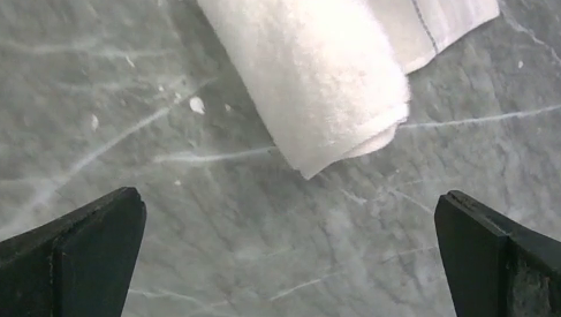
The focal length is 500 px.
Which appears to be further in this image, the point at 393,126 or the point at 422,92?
the point at 422,92

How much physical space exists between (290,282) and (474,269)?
0.537 feet

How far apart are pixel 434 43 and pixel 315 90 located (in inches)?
4.75

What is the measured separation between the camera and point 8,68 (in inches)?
8.23

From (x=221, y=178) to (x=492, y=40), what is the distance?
202 mm

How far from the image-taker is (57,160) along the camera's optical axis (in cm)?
21.8

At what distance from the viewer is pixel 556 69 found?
0.35m

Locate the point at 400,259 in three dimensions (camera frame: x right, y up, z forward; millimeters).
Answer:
(71, -60, 295)

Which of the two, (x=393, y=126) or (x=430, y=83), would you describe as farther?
(x=430, y=83)

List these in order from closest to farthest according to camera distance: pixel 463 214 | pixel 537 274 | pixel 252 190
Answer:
1. pixel 537 274
2. pixel 463 214
3. pixel 252 190

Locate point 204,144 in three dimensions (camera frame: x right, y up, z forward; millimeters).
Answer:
(-36, 7, 244)

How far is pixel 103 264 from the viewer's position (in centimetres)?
12.4

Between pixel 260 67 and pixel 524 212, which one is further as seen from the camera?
pixel 524 212

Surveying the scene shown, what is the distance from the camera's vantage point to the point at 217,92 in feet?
0.80

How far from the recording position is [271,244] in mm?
261

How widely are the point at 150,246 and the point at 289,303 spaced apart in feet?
0.26

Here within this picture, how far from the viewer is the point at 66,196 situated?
0.22 metres

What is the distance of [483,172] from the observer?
0.32 m

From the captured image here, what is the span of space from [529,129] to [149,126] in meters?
0.26

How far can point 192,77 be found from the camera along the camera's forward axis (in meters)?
0.24

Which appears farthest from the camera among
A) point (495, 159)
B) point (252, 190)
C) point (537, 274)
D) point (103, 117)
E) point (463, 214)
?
point (495, 159)

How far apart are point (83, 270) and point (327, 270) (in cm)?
18.0

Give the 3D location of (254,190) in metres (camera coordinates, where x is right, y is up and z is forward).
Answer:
(-0.013, -0.016, 0.256)
